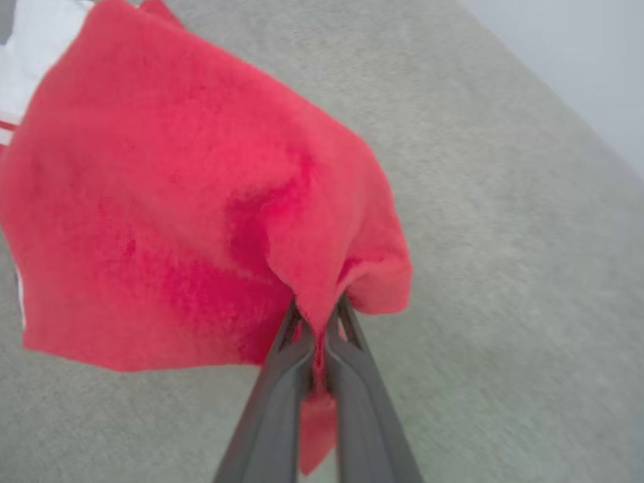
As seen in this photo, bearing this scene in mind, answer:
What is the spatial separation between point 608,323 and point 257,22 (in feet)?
0.977

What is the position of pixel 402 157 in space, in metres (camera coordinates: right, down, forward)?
(0.050, -0.052, 0.215)

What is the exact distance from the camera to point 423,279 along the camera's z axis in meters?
0.187

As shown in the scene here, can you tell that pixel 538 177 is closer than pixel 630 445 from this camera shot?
No

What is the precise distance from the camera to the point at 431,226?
0.199 m

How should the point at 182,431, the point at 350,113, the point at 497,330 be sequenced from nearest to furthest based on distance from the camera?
the point at 182,431 → the point at 497,330 → the point at 350,113

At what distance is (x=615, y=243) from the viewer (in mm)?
212

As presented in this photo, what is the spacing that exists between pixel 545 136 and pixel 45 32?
32.3cm

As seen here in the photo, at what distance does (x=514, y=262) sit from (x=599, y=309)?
5.6cm

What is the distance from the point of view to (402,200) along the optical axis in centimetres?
20.4

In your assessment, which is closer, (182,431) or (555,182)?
(182,431)

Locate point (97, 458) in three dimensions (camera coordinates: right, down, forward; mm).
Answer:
(-113, 109, 155)

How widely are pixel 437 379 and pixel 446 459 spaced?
0.124ft

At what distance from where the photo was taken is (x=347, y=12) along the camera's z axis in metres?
0.262

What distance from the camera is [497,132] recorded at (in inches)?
9.22

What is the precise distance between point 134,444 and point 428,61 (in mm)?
303

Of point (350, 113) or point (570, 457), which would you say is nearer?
point (570, 457)

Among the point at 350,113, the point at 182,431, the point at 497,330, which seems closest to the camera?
the point at 182,431

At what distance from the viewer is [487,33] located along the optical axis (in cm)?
28.1

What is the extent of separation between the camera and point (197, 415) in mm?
160

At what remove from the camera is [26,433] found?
6.30 inches

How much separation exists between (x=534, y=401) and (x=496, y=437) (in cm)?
2.9

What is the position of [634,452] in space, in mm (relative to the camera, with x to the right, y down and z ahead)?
(165, 111, 165)
